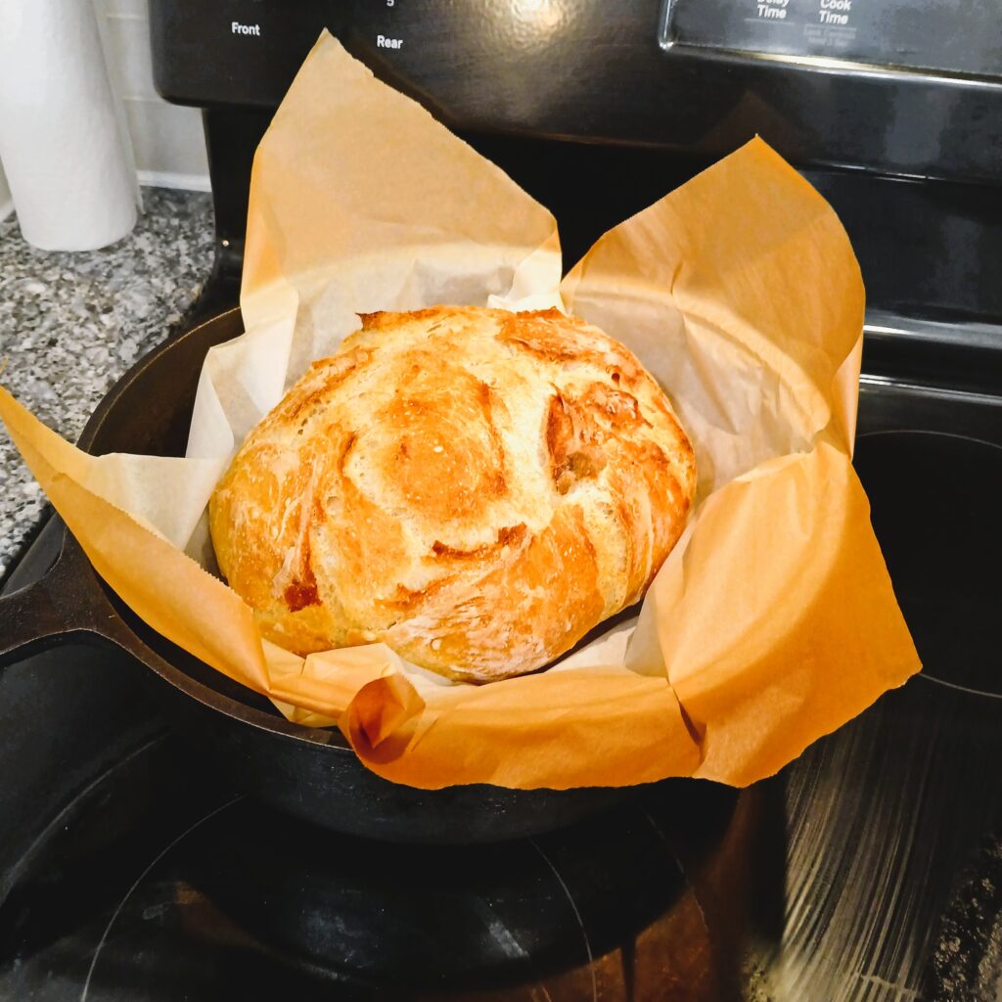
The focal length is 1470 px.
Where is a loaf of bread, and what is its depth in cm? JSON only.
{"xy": [458, 491], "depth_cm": 56.2}
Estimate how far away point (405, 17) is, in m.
0.64
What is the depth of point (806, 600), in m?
0.53
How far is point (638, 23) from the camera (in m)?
0.63
